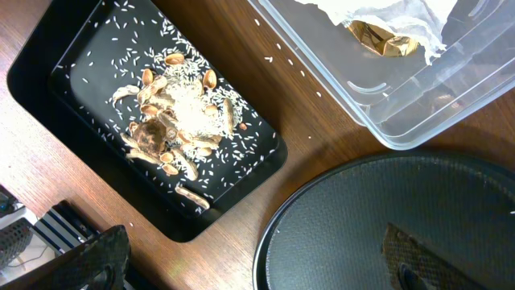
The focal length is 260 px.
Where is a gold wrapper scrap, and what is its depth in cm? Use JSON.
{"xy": [389, 45], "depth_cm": 23.3}
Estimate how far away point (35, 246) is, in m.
1.362
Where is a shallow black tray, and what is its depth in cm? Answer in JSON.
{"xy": [61, 100], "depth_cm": 32.0}
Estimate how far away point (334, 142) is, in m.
0.300
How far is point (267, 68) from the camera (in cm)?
28.4
